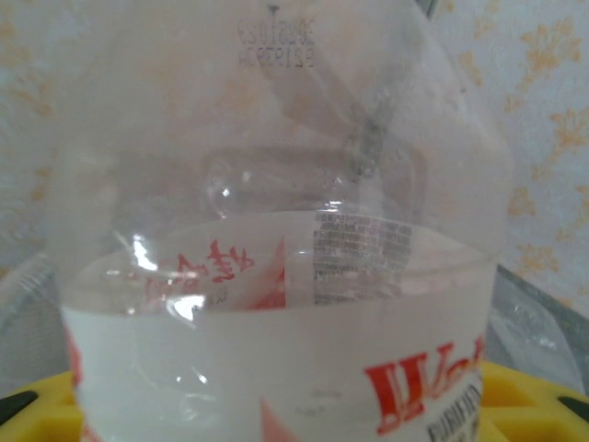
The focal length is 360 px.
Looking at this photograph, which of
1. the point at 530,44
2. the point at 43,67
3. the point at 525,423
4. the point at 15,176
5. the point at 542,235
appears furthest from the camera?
the point at 542,235

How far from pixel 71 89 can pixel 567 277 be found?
1.985 ft

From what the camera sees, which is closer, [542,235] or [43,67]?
[43,67]

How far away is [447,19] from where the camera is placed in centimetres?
41.8

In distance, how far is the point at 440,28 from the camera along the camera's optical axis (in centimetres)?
42.8

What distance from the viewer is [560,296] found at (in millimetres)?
514

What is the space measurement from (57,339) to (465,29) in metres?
0.485

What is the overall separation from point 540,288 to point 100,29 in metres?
0.609

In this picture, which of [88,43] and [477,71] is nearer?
[88,43]

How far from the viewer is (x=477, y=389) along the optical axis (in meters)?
0.070

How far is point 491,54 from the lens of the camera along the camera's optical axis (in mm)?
408

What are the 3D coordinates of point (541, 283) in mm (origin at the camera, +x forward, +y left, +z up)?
(523, -367, -89)

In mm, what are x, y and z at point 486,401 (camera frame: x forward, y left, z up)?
(71, -39, -36)

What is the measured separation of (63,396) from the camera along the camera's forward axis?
0.207ft

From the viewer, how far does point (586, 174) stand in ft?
1.350

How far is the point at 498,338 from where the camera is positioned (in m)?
0.177
